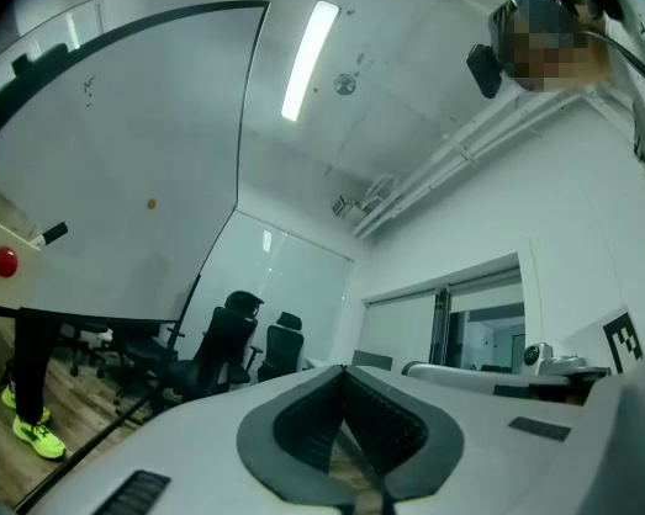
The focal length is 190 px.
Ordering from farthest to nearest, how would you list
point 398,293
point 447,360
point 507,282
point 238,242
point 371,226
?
point 371,226 > point 238,242 > point 398,293 > point 447,360 > point 507,282

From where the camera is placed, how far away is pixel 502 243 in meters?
1.134

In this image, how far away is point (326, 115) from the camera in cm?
231.9

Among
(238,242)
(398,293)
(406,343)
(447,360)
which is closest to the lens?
(447,360)

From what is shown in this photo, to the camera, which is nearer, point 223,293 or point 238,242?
point 223,293

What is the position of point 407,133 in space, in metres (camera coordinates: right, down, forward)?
(1.095, -1.700, 2.136)

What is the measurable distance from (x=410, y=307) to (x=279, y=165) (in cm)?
301.3

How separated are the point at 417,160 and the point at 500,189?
1.336 m

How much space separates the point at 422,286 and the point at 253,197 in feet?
9.181

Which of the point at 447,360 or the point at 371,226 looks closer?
the point at 447,360

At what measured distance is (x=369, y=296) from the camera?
2778 millimetres

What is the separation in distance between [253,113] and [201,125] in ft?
9.268

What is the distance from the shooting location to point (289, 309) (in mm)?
2552

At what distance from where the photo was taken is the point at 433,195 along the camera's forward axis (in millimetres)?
2353

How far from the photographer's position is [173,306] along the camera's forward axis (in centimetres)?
90.5

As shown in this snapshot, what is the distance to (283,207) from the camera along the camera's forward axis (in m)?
3.049

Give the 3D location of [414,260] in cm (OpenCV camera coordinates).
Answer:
(115.5, 2.4, 216.3)

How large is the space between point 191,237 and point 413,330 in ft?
7.198

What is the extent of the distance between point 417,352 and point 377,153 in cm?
274.8

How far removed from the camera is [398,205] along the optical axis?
2.395 metres

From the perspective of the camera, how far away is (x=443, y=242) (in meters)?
1.826

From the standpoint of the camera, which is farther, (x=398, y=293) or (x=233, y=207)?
(x=398, y=293)

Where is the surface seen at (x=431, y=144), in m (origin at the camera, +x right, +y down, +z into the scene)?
(1.428, -1.581, 2.114)
